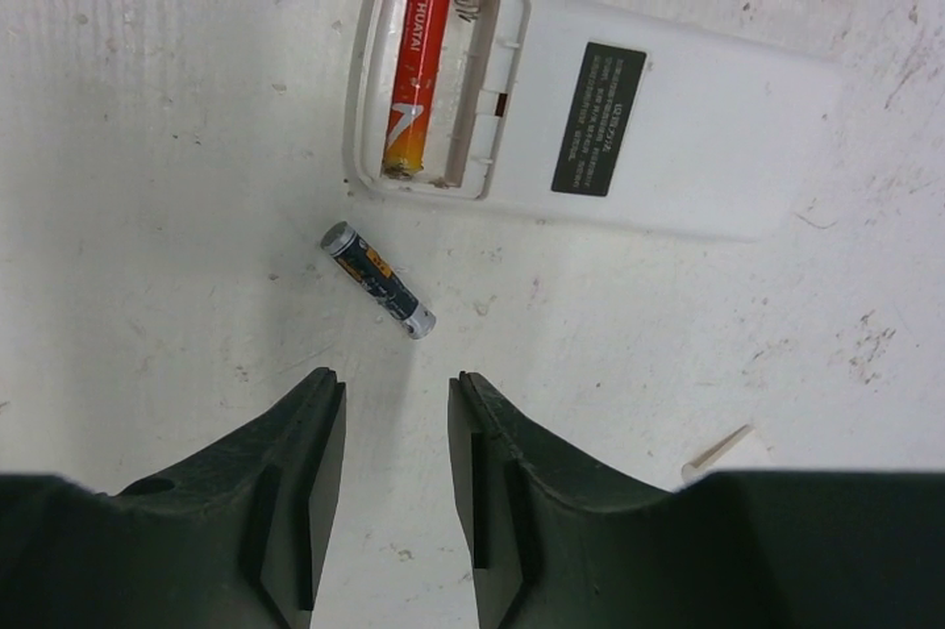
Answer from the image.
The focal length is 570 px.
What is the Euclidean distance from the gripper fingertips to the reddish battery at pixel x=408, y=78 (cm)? 7.6 cm.
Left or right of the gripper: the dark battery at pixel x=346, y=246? Left.
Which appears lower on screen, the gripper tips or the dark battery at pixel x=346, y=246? The gripper tips.
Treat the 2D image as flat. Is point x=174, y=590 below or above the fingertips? Below.
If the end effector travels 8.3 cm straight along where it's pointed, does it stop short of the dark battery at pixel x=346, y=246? No.
